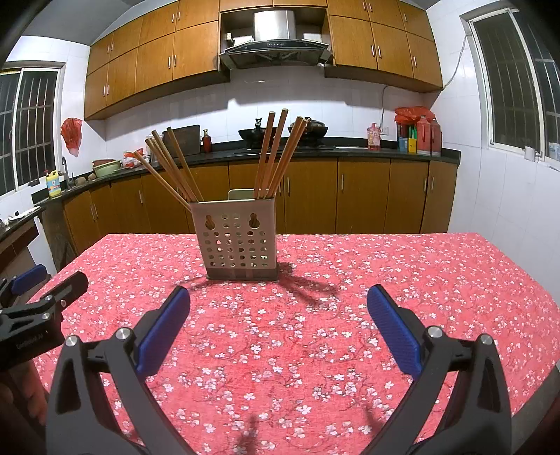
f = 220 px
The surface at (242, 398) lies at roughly 16.7cm from the camera.
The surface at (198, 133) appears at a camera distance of 180.4cm.
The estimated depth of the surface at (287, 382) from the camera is 18.6cm.
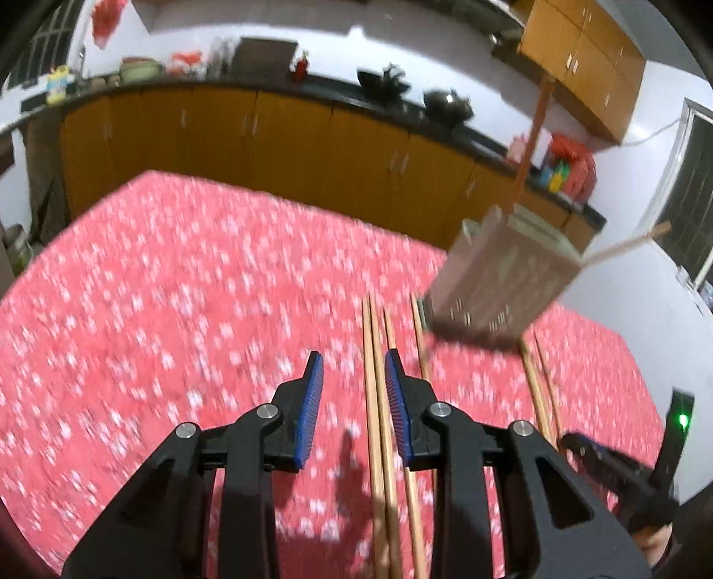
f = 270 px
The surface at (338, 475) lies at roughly 14.9cm from the camera.
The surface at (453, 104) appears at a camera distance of 118.2cm.
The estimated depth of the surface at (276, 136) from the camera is 114.7cm.
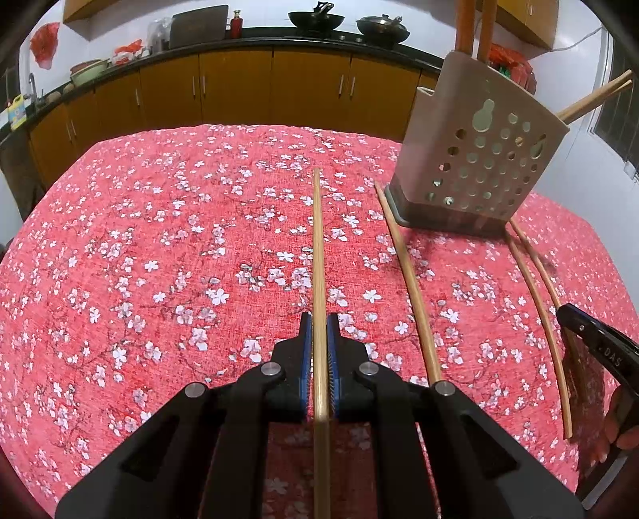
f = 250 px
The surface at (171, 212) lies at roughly 17.2cm from the camera.
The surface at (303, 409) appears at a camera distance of 6.2cm.
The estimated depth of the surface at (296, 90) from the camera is 102.3cm.
